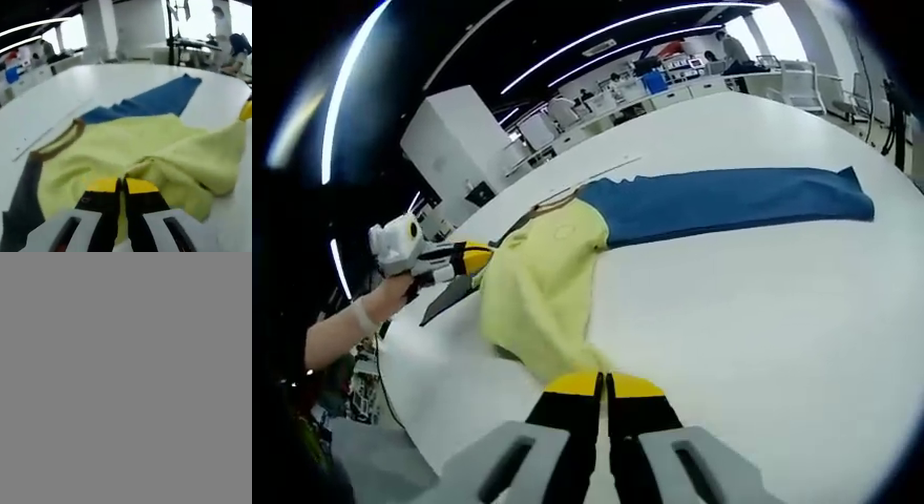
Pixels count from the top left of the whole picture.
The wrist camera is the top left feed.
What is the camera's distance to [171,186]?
0.400ft

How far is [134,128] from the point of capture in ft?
0.799

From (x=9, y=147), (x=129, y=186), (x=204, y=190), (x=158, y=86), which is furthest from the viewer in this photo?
(x=158, y=86)

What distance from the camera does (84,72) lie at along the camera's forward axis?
71.7cm

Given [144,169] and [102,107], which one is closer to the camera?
[144,169]

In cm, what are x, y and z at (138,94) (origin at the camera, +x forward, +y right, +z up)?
(37.3, 3.5, 9.0)

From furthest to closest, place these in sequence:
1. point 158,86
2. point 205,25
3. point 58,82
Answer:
1. point 205,25
2. point 58,82
3. point 158,86

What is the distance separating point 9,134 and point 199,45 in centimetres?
99.0

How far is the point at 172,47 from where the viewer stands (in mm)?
759

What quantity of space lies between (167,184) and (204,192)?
0.048 meters

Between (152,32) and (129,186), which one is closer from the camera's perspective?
(129,186)

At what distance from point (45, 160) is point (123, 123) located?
165 millimetres

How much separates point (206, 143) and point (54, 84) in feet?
2.384

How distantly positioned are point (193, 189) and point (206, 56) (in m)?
2.316

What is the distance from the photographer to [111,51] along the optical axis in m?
3.644

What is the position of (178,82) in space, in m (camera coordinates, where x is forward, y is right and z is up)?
(0.416, 0.186, 0.149)

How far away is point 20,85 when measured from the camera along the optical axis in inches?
56.76

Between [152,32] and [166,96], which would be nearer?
[166,96]

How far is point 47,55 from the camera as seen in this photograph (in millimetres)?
3262

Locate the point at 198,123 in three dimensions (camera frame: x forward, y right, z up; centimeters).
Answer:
(24.3, 15.1, 0.4)

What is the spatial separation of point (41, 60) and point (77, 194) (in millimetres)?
4537

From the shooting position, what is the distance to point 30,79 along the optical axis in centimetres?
157.9

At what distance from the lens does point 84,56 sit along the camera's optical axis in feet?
7.283
